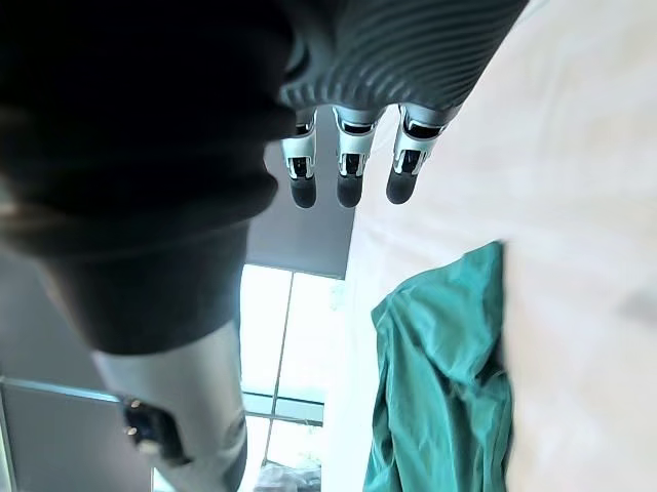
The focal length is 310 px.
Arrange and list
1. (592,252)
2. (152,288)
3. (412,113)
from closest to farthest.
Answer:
(152,288), (412,113), (592,252)

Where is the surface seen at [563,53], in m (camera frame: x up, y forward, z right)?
(0.129, 0.193, 0.153)

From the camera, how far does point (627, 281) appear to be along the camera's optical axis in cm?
13.5

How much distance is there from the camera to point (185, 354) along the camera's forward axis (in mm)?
63

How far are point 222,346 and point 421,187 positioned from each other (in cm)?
43.1

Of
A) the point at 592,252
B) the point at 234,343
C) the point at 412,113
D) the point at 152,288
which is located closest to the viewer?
the point at 152,288

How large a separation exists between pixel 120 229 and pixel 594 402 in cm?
19.7

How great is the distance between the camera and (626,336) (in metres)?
0.13

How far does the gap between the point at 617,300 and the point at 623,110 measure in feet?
0.30

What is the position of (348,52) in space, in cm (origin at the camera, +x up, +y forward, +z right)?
(4.3, 6.4, 0.6)

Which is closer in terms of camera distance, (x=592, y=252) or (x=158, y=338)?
(x=158, y=338)

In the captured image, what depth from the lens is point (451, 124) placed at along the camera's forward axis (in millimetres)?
357

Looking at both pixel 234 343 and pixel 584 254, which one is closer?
pixel 234 343

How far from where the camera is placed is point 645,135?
0.13 meters

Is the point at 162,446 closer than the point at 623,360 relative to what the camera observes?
Yes

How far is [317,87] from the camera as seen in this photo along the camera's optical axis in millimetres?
74

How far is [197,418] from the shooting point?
0.07 metres

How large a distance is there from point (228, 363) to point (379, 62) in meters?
0.08

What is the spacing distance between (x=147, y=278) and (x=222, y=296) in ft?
0.05

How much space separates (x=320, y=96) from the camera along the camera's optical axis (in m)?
0.08

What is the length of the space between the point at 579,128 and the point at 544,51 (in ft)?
0.26

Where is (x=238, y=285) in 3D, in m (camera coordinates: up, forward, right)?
(-0.006, 0.068, -0.018)

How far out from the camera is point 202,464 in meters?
0.08
